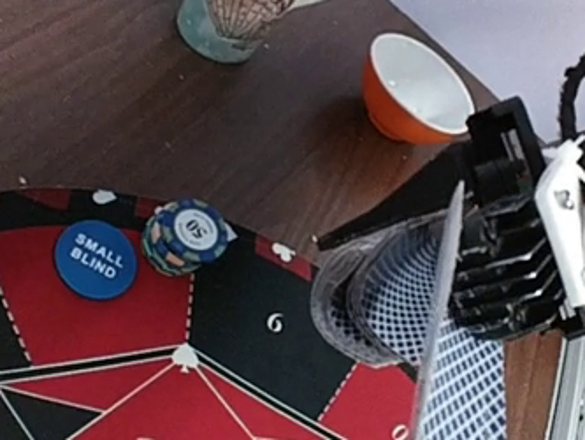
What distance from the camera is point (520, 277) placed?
0.465 ft

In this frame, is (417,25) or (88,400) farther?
(417,25)

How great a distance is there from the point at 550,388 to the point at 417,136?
0.25m

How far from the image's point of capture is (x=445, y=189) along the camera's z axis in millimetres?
222

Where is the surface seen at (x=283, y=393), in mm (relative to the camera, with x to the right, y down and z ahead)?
(-7, 103, 346)

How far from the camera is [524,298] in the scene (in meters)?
0.14

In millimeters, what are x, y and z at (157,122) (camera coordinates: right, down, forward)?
(-97, -67, 410)

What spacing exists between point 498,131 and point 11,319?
0.837 feet

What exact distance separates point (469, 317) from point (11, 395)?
0.23 meters

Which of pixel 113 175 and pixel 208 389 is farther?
pixel 113 175

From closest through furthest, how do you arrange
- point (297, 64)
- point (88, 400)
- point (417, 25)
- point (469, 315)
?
point (469, 315) < point (88, 400) < point (297, 64) < point (417, 25)

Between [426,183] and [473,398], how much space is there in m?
0.11

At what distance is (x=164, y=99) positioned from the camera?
42.5 centimetres

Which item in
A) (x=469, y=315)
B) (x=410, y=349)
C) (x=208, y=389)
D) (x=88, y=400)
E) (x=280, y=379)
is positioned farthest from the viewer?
(x=280, y=379)

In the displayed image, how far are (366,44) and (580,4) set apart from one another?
0.28 m

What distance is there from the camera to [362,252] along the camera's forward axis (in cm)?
19.4

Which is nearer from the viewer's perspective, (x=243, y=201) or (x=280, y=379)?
(x=280, y=379)

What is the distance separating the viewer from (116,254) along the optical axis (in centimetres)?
33.7

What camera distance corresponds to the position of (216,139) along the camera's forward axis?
431 millimetres

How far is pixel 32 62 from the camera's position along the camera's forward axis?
37.9 cm

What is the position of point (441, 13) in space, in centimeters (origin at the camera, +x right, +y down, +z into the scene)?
(19.0, -26.9, 72.0)

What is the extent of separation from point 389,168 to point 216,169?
170 mm

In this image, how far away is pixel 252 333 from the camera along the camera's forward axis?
35.9cm
